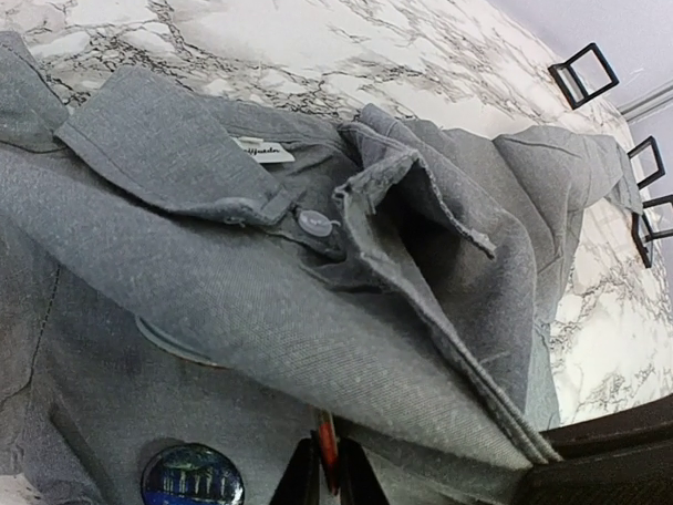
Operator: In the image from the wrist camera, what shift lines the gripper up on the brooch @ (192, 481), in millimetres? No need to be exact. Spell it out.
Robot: left: fifty-nine millimetres, down: fifty-six millimetres
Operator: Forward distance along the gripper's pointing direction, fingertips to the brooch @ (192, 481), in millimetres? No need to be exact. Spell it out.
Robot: twenty millimetres
